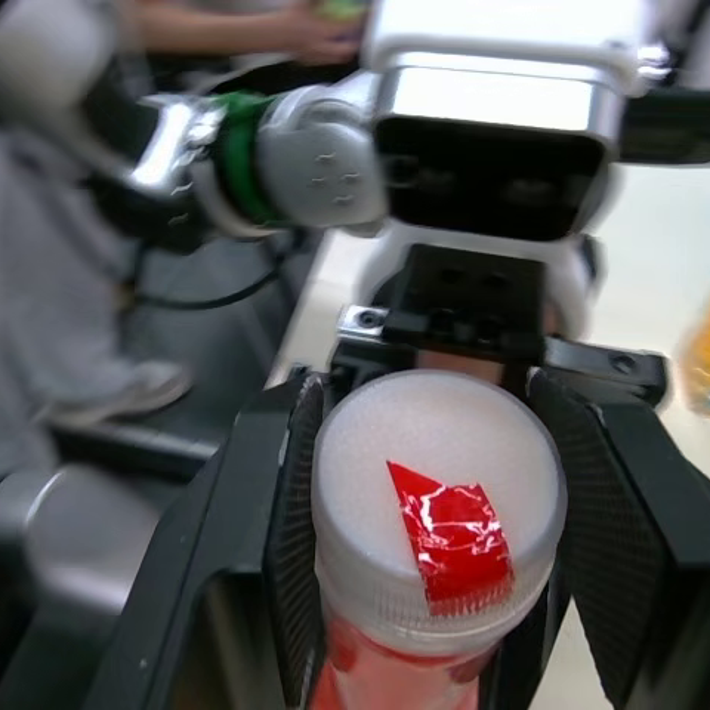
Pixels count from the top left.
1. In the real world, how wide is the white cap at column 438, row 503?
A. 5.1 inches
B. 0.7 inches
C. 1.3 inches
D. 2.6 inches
C
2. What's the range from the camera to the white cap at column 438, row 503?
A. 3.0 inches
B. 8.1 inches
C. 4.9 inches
A
